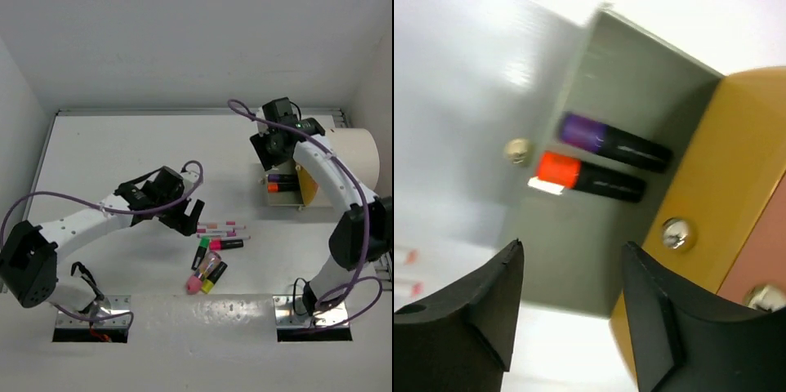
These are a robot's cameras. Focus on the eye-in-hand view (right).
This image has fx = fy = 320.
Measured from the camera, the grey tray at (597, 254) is 318 mm away.
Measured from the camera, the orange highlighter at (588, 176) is 288 mm away.
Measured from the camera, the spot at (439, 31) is 248 mm away.
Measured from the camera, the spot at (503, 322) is 101 mm away.
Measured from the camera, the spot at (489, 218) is 311 mm away.
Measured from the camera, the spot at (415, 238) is 297 mm away.
